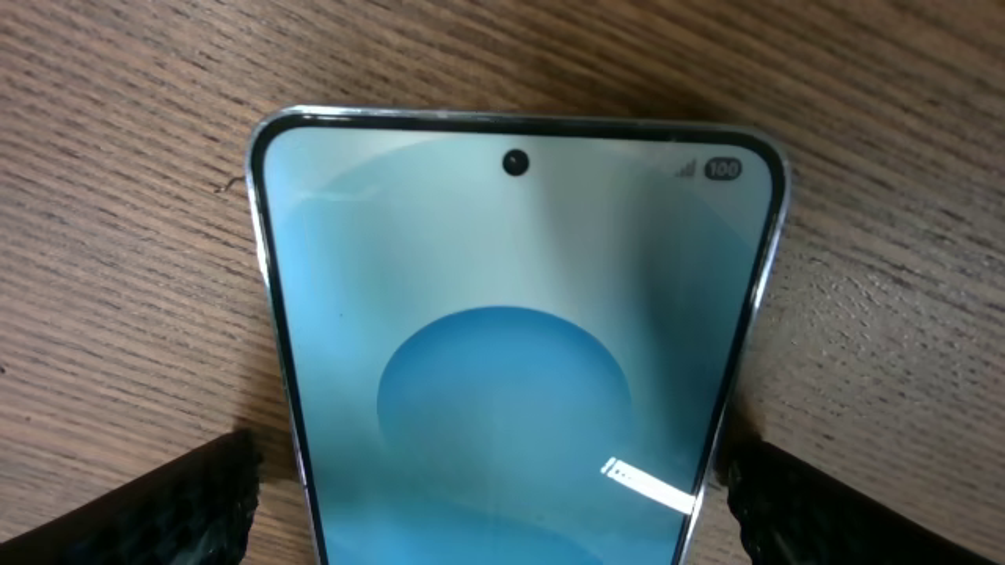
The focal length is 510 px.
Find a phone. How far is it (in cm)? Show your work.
Position in the image: (511, 298)
Opposite edges: (278, 333), (742, 352)
Span in pixels = sqrt((742 - 278)^2 + (352 - 333)^2) = 464 px
Physical span ≈ 7.6 cm
Distance from the camera = focal length * physical span / span in pixels = 510 * 7.6 / 464 = 8.4 cm
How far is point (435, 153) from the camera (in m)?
0.070
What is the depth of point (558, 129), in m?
0.070
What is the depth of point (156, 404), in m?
0.094
